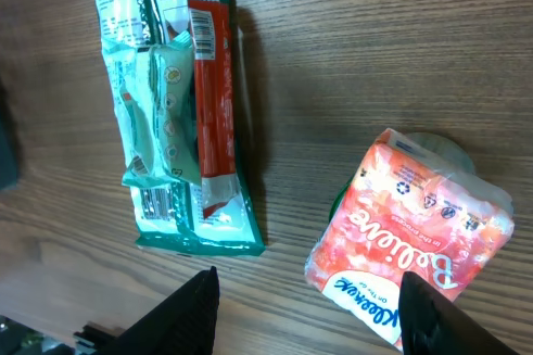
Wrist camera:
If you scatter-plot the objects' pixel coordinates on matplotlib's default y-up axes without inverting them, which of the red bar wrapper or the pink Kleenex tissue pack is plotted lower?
the red bar wrapper
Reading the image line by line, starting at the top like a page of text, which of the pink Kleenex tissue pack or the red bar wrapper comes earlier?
the red bar wrapper
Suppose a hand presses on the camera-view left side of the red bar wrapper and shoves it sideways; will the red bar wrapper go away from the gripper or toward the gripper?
toward the gripper
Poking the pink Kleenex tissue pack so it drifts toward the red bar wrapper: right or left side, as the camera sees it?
right
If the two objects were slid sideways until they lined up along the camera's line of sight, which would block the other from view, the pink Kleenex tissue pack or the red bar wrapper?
the pink Kleenex tissue pack
